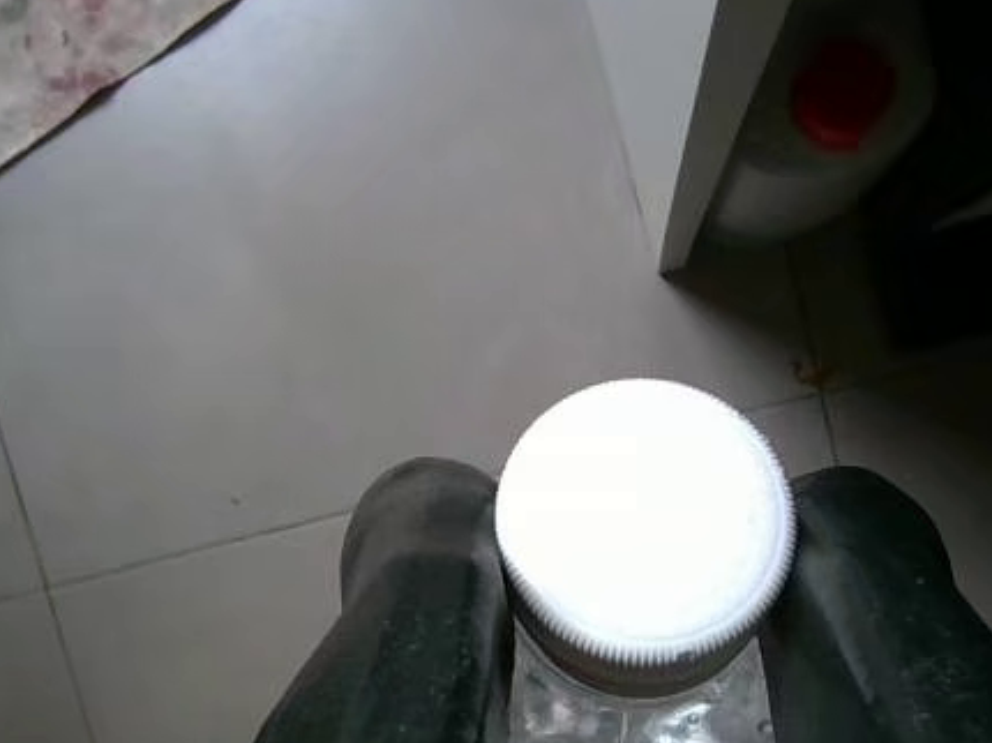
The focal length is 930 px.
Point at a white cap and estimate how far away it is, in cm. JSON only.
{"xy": [642, 497], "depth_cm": 8.5}
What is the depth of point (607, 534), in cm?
8.3
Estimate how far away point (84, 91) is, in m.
0.652
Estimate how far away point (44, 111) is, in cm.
65.6
